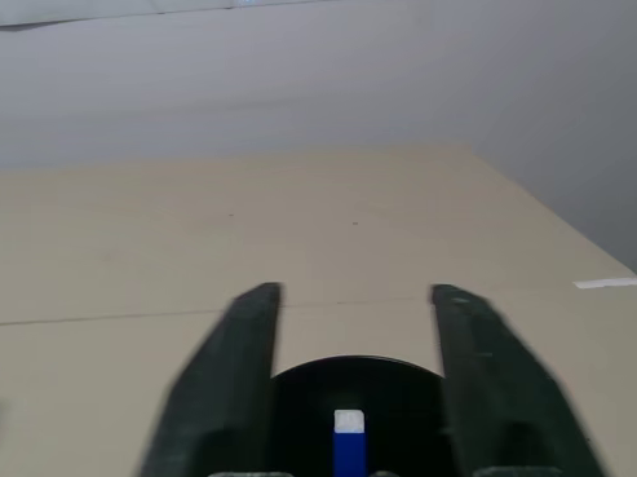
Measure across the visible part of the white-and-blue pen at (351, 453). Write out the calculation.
Real span ≈ 1.2 cm
Edges: (334, 453), (366, 453)
Span in the image = 366 − 334 = 32 px
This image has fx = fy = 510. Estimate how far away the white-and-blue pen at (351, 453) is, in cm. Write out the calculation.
Depth = focal length × real span ÷ span in the image = 510 × 1.2 ÷ 32 = 19.1 cm
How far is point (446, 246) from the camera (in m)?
0.581
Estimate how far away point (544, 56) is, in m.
1.178
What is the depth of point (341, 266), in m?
0.545
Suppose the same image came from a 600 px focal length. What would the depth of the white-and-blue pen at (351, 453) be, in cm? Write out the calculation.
Depth = focal length × real span ÷ span in the image = 600 × 1.2 ÷ 32 = 22.5 cm
